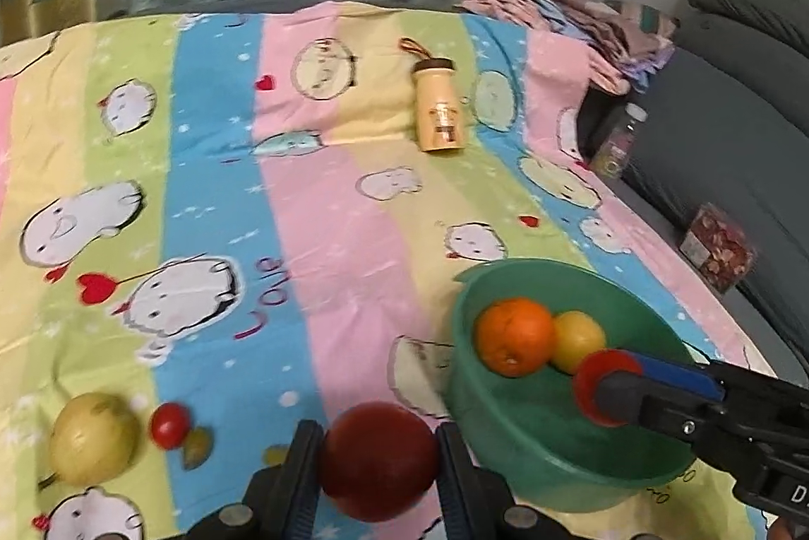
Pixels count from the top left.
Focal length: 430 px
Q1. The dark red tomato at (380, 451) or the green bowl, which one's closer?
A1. the dark red tomato

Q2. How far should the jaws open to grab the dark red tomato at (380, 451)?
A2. ~3.0 cm

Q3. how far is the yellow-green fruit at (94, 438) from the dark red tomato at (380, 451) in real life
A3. ~21.1 cm

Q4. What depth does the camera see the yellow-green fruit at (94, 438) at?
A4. ~21.4 cm

